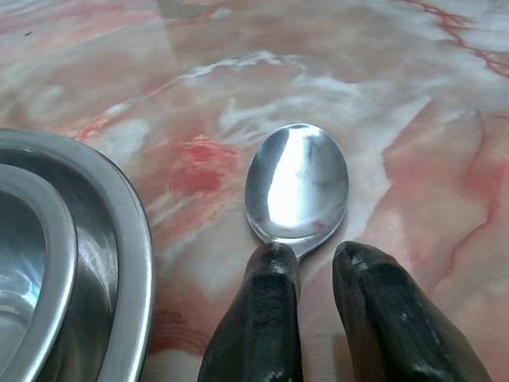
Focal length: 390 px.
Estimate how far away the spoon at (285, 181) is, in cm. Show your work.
True size ≈ 4.4 cm
Edge pixels: (250, 164), (346, 212)
Size in the image = √((346 - 250)² + (212 - 164)²) = 107 px
Distance = focal length × true size / size in the image = 390 × 4.4 / 107 = 16.0 cm
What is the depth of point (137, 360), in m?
0.077
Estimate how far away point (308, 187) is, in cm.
15.1
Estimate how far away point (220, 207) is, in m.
0.160
